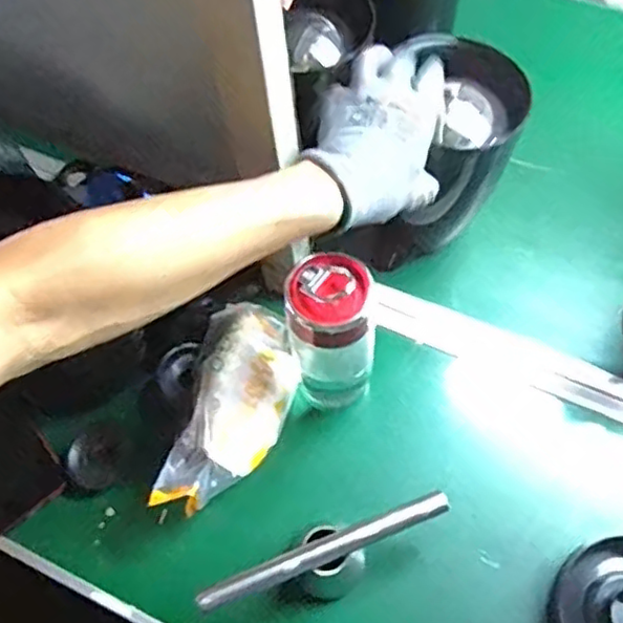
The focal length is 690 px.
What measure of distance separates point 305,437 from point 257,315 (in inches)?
4.79

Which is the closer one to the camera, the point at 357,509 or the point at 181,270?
the point at 181,270

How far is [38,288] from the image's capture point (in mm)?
354

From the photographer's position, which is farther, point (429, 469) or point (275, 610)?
point (429, 469)

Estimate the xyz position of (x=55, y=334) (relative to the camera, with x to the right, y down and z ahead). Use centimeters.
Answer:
(-13.6, 1.2, 36.9)

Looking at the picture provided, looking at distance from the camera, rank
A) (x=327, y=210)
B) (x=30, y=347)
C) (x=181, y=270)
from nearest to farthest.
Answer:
(x=30, y=347) < (x=181, y=270) < (x=327, y=210)

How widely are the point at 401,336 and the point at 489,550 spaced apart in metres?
0.209

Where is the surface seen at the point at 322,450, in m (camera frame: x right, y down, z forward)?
(0.010, 0.128, 0.624)

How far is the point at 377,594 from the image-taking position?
557 mm

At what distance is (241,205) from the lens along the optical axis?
425 millimetres

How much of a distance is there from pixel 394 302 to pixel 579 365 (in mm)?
183

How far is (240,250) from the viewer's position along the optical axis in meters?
0.423

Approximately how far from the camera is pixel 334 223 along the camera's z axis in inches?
17.97

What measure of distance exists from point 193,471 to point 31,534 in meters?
0.157

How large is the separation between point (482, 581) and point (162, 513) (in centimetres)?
27.8

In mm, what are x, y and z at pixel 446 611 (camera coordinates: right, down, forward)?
(110, 246, 552)

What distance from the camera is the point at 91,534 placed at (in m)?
0.590

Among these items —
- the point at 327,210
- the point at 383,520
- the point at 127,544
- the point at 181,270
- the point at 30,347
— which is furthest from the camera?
the point at 127,544

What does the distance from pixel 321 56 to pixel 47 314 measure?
41.4 cm

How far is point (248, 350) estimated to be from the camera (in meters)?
0.611

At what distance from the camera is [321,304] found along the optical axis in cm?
49.5

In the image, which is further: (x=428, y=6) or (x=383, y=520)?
(x=428, y=6)

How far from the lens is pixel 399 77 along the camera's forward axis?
53.0cm
